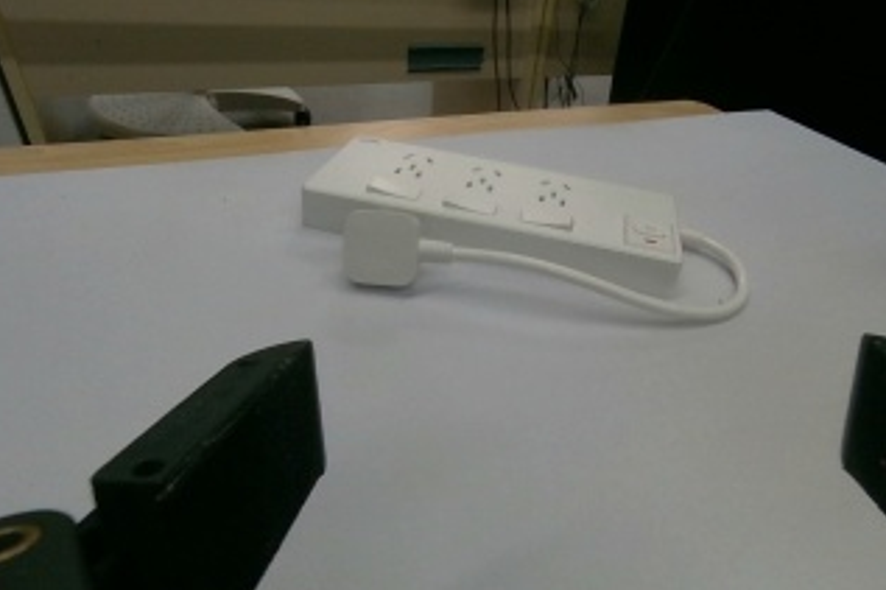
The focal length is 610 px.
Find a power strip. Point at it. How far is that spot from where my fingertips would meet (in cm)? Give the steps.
Where the fingertips would meet: at (569, 370), depth ≈ 11.4 cm
Power strip: at (593, 225), depth ≈ 34.2 cm
Forward = object depth - fingertip depth = 34.2 - 11.4 = 22.8 cm
Right of the fingertips ≈ 3.3 cm
Down from the fingertips ≈ -6.7 cm
Distance = sqrt(forward^2 + right^2 + down^2) = sqrt(22.8^2 + 3.3^2 + (-6.7)^2) = 24.0 cm
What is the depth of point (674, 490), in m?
0.232
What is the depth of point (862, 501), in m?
0.240
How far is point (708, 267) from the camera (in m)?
0.371
